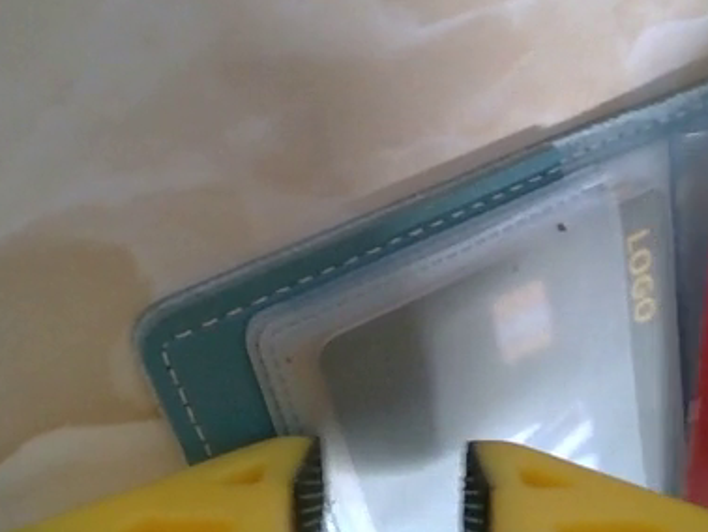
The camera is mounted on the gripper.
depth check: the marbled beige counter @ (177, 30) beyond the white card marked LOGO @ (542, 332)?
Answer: no
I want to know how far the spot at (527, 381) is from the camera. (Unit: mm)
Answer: ~105 mm
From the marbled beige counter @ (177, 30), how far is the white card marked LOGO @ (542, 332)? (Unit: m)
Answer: ~0.063 m
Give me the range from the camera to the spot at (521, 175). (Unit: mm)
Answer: ~94 mm
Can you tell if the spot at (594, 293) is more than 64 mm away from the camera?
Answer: yes
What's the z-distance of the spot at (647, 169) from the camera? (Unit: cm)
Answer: ~10.2 cm
